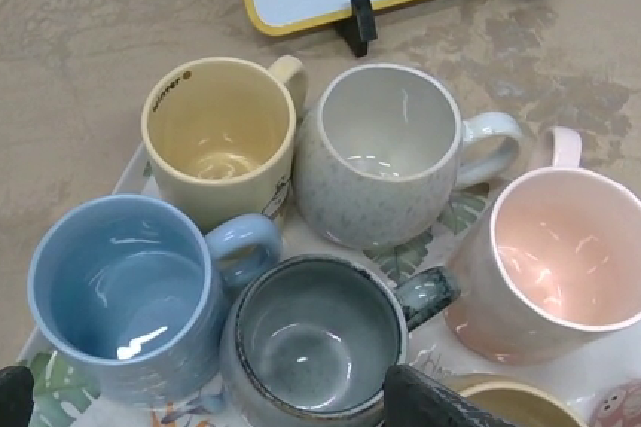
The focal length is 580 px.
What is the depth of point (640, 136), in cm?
41.0
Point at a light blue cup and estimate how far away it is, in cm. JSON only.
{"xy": [130, 292], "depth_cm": 35.4}
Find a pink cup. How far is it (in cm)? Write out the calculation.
Position in the image: (562, 264)
Edges: (471, 348), (628, 192)
Span in pixels = √((628 − 471)² + (348 − 192)²) = 221 px
Real span ≈ 11.5 cm
Distance from the camera = focal length × real span / span in pixels = 580 × 11.5 / 221 = 30.2 cm
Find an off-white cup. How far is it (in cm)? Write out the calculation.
Position in the image: (219, 118)
Edges: (223, 57), (226, 219)
Span in pixels = √((226 − 223)² + (219 − 57)²) = 162 px
Real span ≈ 8.8 cm
Distance from the camera = focal length × real span / span in pixels = 580 × 8.8 / 162 = 31.5 cm
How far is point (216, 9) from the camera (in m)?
0.453
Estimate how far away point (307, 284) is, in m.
0.304
